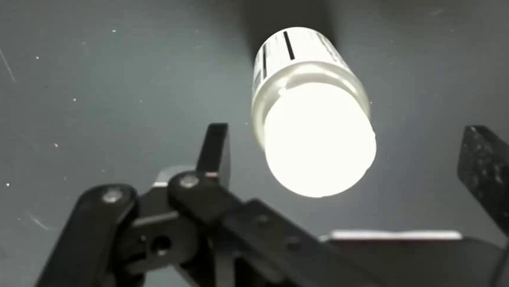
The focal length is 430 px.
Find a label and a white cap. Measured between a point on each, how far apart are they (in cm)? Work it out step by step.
Label: at (295, 46), depth ~ 20.9 cm
White cap: at (320, 144), depth ~ 15.9 cm
Difference across the image ~ 4.2 cm
Depth difference = 20.9 - 15.9 = 5.0 cm
Straight-line distance = sqrt(difference across the image**2 + depth difference**2) = sqrt(4.2**2 + 5.0**2) = 6.5 cm
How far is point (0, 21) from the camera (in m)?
0.247
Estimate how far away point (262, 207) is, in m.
0.096
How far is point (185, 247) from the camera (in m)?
0.115
